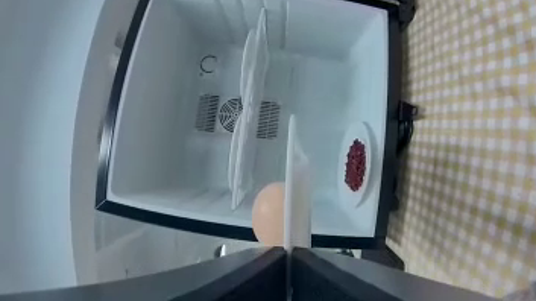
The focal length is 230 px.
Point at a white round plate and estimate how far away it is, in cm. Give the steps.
Pixel: (357, 129)
Opposite edges: (355, 123), (355, 205)
Apparent span = 205 - 123 = 82 px
True span ≈ 14.6 cm
Depth = focal length * true span / apparent span = 230 * 14.6 / 82 = 41.0 cm
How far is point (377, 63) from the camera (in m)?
0.37
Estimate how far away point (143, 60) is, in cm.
34.1
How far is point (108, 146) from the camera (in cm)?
30.4
